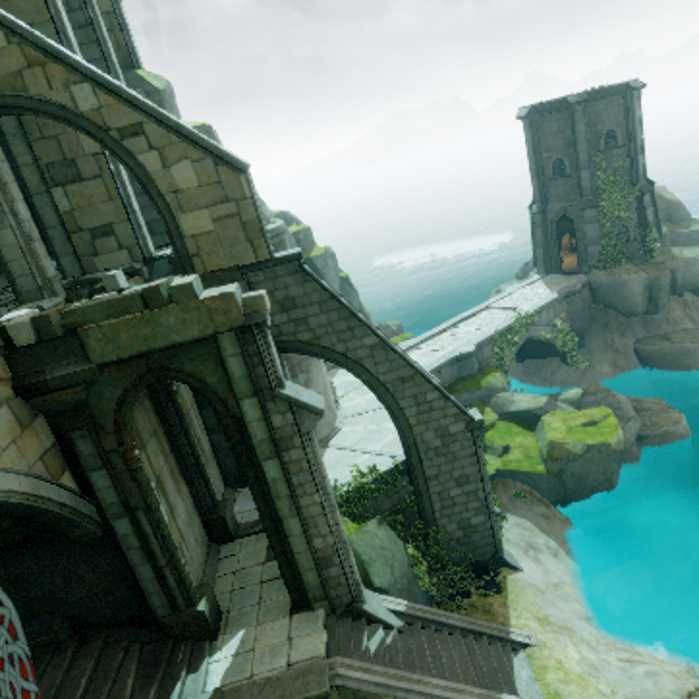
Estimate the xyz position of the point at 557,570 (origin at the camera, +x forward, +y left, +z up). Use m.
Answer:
(19.99, -7.10, -7.54)

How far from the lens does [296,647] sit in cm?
1345

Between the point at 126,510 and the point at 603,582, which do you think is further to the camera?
the point at 603,582

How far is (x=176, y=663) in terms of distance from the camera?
1372cm

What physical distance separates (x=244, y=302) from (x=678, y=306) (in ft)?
101

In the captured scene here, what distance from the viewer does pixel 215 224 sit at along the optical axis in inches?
625

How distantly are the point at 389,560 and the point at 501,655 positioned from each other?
401cm

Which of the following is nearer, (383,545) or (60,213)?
(383,545)

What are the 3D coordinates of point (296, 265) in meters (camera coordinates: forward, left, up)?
(16.26, 1.28, 2.12)

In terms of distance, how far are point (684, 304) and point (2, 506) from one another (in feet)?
116

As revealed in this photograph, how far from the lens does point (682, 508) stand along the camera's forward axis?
76.6ft

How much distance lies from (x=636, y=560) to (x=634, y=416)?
298 inches

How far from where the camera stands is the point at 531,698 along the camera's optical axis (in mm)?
14110

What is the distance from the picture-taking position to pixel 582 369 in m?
34.1

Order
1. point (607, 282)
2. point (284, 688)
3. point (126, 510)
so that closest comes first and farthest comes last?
1. point (284, 688)
2. point (126, 510)
3. point (607, 282)

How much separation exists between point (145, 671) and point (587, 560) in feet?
48.3

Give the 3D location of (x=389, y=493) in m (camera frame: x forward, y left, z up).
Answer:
(19.80, -1.35, -4.71)

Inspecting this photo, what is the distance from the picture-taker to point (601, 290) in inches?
1339

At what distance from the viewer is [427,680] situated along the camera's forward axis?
43.6 feet

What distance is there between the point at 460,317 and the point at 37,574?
2443cm

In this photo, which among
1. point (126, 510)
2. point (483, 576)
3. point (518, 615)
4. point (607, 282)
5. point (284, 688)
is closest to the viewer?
point (284, 688)

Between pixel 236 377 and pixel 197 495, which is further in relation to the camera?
pixel 197 495

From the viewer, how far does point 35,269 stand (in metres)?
15.9
